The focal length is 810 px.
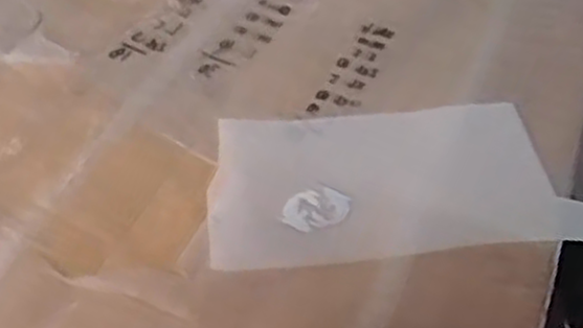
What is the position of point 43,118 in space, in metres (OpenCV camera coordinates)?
(-0.161, -0.030, 0.536)

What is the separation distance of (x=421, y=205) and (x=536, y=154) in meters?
0.091

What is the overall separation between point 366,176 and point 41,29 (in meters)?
0.272

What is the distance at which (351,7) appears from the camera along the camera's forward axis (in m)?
0.640

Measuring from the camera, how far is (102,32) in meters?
0.609

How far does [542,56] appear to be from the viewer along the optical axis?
59.1cm

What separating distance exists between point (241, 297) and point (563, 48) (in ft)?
1.040

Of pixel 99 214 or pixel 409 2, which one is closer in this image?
pixel 99 214

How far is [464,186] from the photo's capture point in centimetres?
50.5

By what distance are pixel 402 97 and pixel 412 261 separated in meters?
0.144

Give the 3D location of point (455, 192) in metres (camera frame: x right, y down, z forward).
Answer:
(0.101, 0.018, 0.498)

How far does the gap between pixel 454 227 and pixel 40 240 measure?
236mm

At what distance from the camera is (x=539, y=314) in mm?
443

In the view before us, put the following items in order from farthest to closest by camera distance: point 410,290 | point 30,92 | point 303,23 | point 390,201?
point 303,23 → point 30,92 → point 390,201 → point 410,290

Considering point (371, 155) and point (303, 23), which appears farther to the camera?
point (303, 23)

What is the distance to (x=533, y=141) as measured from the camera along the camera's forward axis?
531 millimetres

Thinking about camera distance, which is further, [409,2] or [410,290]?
[409,2]

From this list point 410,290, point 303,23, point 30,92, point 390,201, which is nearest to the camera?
point 410,290

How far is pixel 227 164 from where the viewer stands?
0.506 metres

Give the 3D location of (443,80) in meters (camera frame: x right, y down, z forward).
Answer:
(0.107, -0.059, 0.572)

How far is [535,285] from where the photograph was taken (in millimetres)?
448

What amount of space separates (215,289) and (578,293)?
54.0 centimetres

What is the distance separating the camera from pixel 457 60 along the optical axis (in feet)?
1.939
